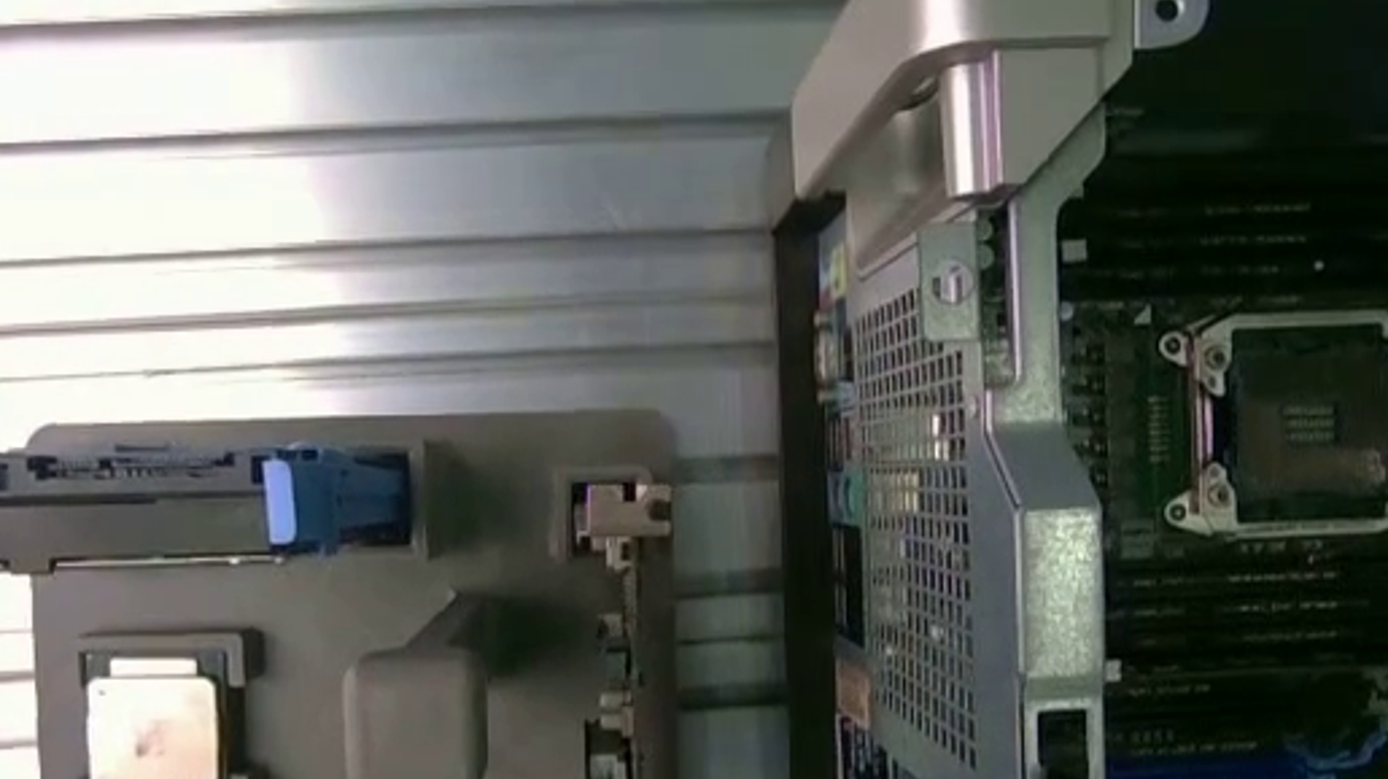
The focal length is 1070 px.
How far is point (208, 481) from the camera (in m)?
0.21
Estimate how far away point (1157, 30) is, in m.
0.20
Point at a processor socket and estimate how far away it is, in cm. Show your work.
Position in the image: (1313, 405)
Endpoints: (1301, 314), (1308, 535)
Apparent size = sqrt((1308 - 1301)^2 + (535 - 314)^2) = 221 px
Physical size: about 7.5 cm
Depth = focal length * physical size / apparent size = 1070 * 7.5 / 221 = 36.3 cm
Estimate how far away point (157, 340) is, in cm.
36.5
